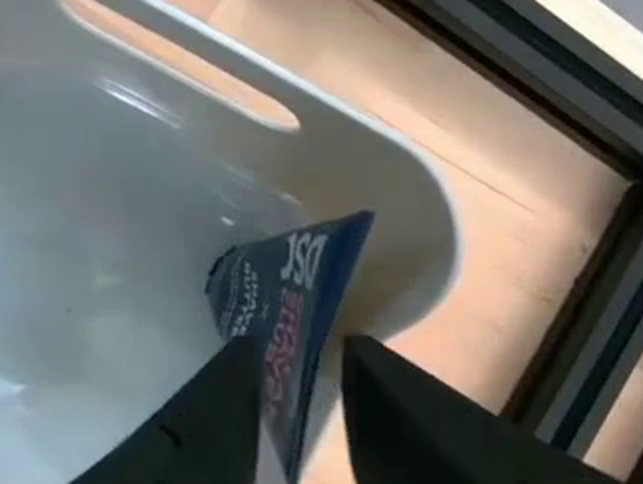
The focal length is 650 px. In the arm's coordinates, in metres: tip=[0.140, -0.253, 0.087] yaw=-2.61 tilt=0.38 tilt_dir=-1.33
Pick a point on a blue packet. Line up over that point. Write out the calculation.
Blue packet: pixel (280, 277)
Going straight down, the gripper lands at: (312, 369)
Offset right in the image ≈ -0.003 m
Offset up in the image ≈ 0.015 m
Image right, in the arm's axes = (cos(yaw), sin(yaw)) = (cos(-2.61), sin(-2.61)) = (-0.862, -0.507)
Image up, in the arm's axes = (-sin(yaw), cos(yaw)) = (0.507, -0.862)
Move = offset right × image right + offset up × image up = -0.003 × (-0.862, -0.507) + 0.015 × (0.507, -0.862) = (0.010, -0.011) m
New position = tip + move = (0.140, -0.253) + (0.010, -0.011) = (0.150, -0.264) m
Length of the move = √(0.010² + (-0.011)²) = 0.015 m
Already lined up (within 0.02 m)? 0.015 < 0.02, so yes
